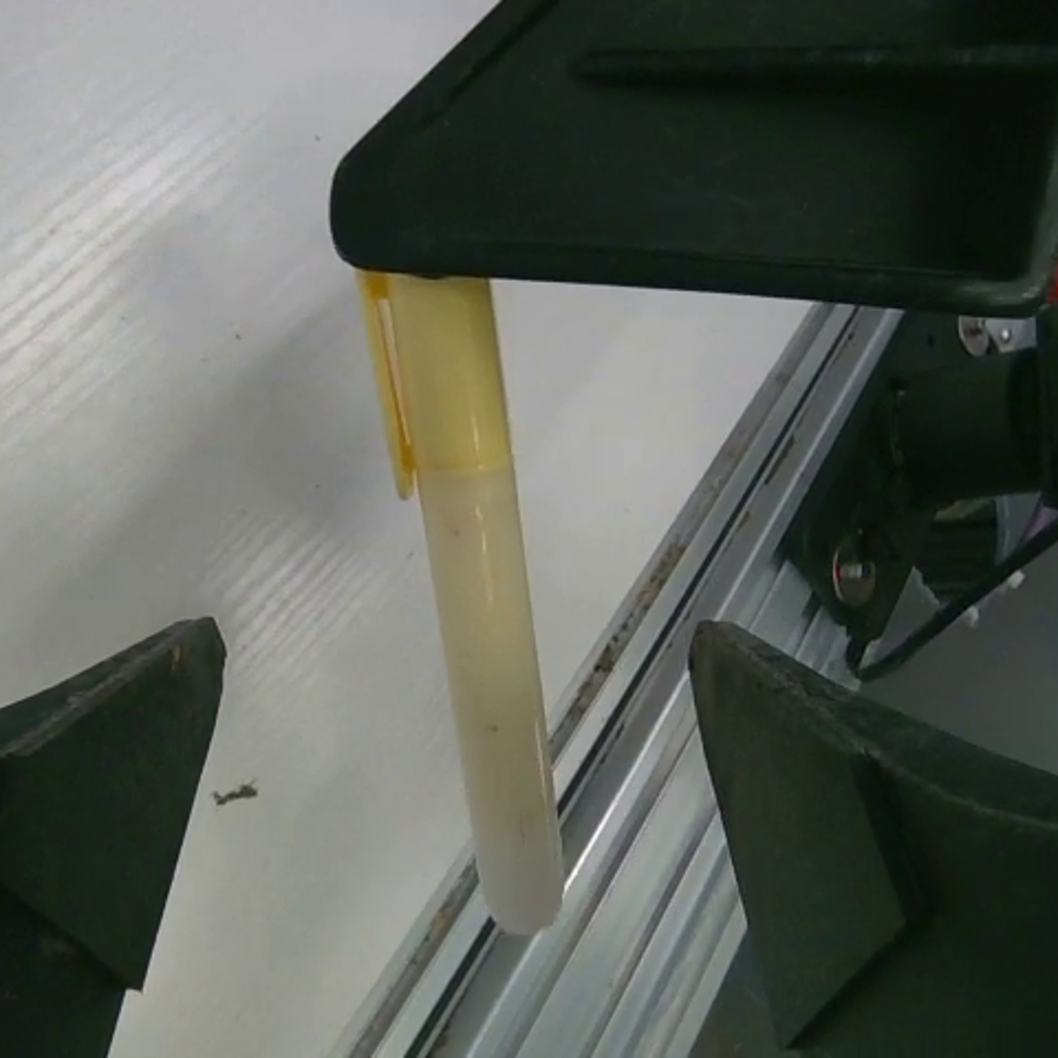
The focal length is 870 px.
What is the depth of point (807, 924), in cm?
9.7
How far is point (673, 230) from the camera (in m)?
0.10
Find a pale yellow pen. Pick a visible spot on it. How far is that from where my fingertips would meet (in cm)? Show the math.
Where the fingertips would meet: at (455, 635), depth ≈ 14.9 cm
Pale yellow pen: at (430, 329), depth ≈ 11.4 cm
Ahead = object depth - fingertip depth = 11.4 - 14.9 = -3.5 cm
Right of the fingertips ≈ -0.2 cm
Down from the fingertips ≈ -4.4 cm
Total distance = √(ahead² + right² + down²) = √((-3.5)² + (-0.2)² + (-4.4)²) = 5.6 cm
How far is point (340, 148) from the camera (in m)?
0.26
